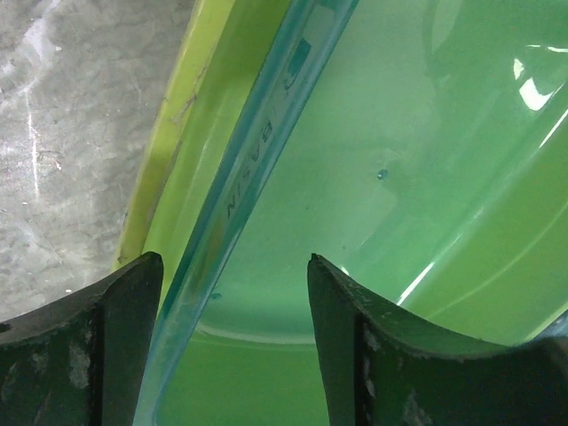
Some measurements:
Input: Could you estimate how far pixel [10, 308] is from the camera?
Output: Close to 224 millimeters.
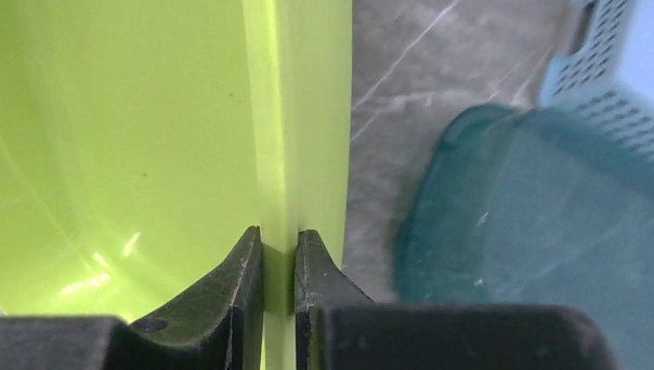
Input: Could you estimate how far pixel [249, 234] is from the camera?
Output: Close to 134 millimeters.
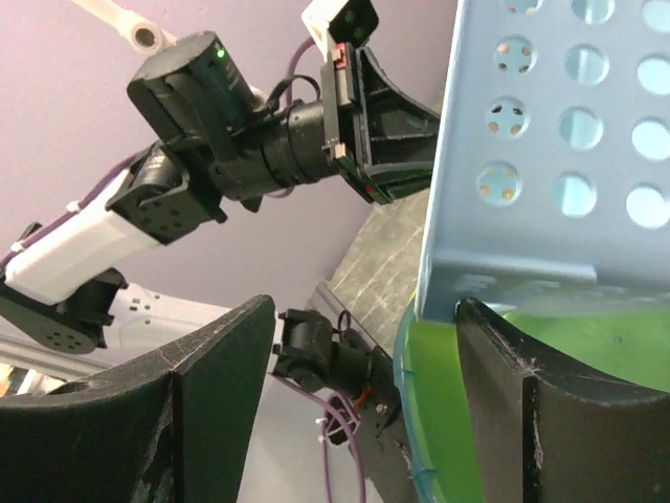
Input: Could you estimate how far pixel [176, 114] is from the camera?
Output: Close to 307 millimeters.
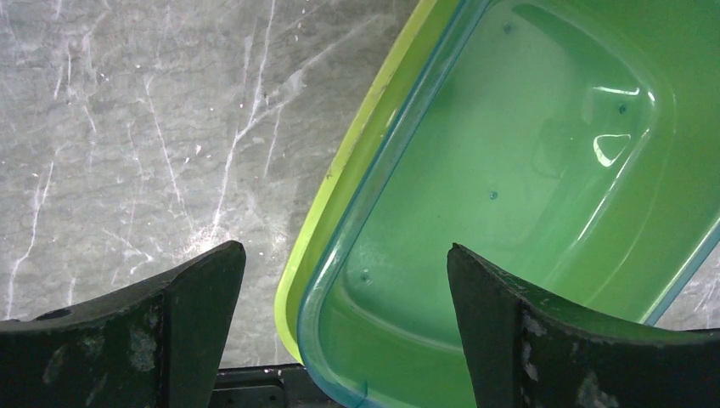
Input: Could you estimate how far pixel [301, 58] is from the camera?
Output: Close to 283 millimeters.
